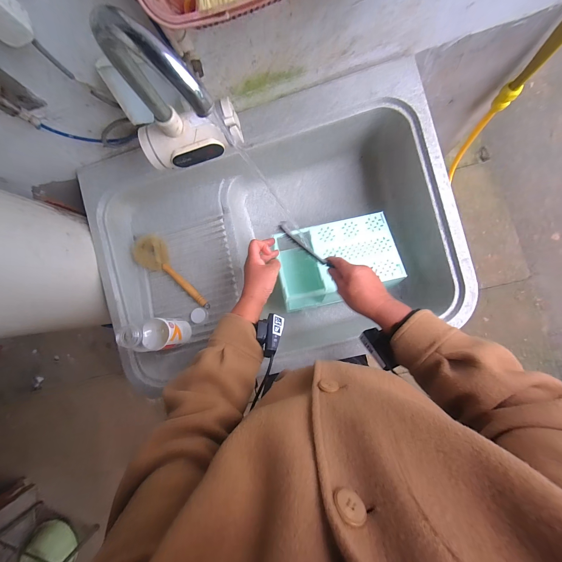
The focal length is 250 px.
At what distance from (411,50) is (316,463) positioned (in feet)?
2.38

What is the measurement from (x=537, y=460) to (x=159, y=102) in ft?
1.77

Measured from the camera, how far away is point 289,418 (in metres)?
0.24

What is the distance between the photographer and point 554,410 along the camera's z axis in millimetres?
240

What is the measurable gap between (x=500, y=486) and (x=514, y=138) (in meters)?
1.88

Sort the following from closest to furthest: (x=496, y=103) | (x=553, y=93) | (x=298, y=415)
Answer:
(x=298, y=415)
(x=496, y=103)
(x=553, y=93)

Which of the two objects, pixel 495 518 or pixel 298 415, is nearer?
pixel 495 518

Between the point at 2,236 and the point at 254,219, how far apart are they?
1.718ft

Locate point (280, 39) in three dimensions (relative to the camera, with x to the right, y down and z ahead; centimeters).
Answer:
(-0.2, -41.9, 43.3)

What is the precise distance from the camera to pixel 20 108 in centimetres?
42.3

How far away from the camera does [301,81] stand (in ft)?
1.74

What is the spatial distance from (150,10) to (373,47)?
44.0cm

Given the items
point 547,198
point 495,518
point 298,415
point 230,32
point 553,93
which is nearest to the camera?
point 495,518

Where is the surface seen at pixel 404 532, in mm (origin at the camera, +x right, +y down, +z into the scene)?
(73, 148, 147)

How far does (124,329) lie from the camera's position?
0.46m

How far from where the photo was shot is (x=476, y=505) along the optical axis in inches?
6.12

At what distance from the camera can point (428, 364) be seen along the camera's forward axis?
1.099 feet

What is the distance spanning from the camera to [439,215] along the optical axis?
0.52 meters

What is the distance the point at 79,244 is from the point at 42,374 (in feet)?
4.95

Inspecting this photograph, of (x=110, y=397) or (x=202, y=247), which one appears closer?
(x=202, y=247)

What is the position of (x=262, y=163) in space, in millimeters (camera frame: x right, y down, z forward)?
(-50, -316, 672)

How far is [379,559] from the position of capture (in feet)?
0.47
